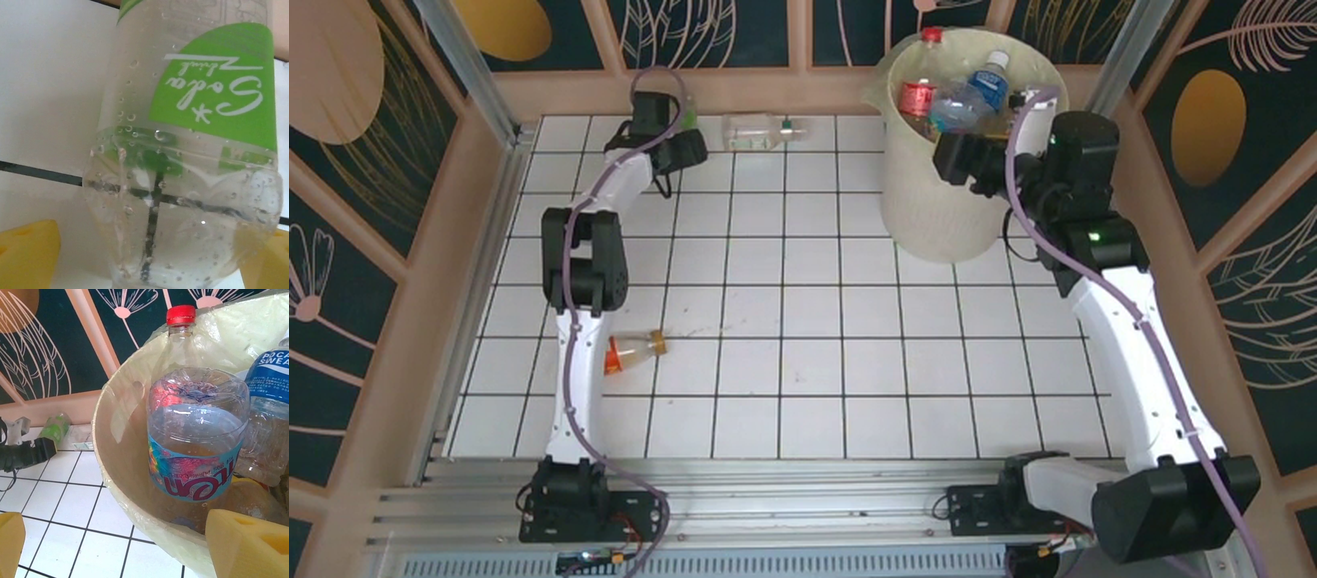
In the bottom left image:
(1) What is the distance between the camera and the red-cap bottle located at <179, 348>? Answer in metres. Digits only.
Solution: 0.279
(2) What is the distance between the camera and the blue-label bottle located at <277, 402>? Answer in metres. Digits only.
Solution: 0.206
(3) In this camera frame, is the red-cap bottle located at <179, 348> above or below where the gripper is pointing, i.e. should it move up or down?
Solution: up
(4) Can you confirm the blue-label bottle located at <277, 402> lies to the right of the end effector?
Solution: Yes
